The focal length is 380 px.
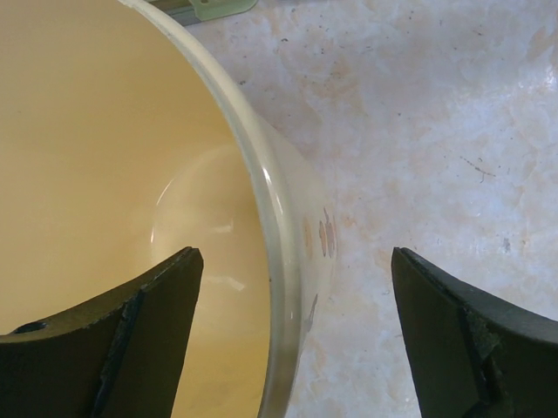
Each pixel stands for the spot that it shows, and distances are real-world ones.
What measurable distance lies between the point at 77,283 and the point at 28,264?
4.3 centimetres

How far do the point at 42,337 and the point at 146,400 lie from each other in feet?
0.137

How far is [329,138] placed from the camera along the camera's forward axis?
34.7 cm

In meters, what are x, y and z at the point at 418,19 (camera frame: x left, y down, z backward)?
(-0.123, -0.167, -0.325)

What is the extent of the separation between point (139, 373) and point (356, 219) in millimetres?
269

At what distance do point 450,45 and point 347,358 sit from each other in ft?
0.956

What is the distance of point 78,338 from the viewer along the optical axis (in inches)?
2.70

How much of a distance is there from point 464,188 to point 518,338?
27.9cm

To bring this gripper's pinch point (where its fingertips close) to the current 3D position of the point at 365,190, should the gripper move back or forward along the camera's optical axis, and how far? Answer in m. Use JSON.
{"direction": "forward", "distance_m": 0.188}

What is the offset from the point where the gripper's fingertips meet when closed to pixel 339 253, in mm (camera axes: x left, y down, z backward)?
(-49, 22, -193)

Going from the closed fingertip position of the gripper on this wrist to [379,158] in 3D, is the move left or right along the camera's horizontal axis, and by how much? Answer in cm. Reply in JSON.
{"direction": "right", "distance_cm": 8.4}

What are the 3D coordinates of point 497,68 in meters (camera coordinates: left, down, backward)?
(-0.184, -0.118, -0.306)

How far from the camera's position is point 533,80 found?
0.978ft

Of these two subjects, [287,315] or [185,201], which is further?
[185,201]

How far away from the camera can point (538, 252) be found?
0.296 meters

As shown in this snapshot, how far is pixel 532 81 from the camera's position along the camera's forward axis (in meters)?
0.298

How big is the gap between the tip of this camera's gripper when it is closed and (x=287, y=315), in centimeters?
3.2

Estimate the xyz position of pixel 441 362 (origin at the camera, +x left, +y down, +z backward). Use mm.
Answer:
(-42, 40, -96)

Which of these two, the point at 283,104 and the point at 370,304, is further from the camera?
the point at 283,104

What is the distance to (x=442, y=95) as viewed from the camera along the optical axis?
31.9 centimetres

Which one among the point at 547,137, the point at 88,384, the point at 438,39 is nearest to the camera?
the point at 88,384

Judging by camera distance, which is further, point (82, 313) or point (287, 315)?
point (287, 315)

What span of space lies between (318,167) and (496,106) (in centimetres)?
15.9

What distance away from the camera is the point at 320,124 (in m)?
0.349

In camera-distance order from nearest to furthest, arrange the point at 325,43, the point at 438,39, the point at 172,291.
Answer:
the point at 172,291
the point at 438,39
the point at 325,43

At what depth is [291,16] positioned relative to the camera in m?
0.358

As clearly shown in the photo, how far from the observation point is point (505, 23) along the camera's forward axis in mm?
304
